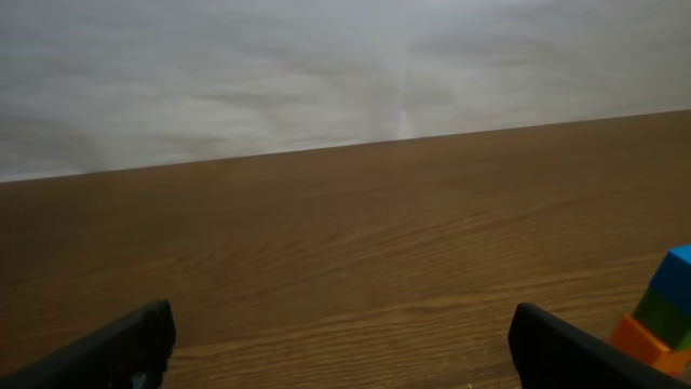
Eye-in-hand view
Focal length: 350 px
- Required end-effector translation to the orange cube seen at (634, 340)? In cm, please.
= 18.8 to the right / 11.3 down / 10.3 forward
- would 4.4cm of forward travel leave the gripper short of the green cube seen at (659, 313)
= Yep.
- How far do the fingertips need to slide left or right to match up with the green cube seen at (659, 313)? In cm, please.
= 19.1 to the right
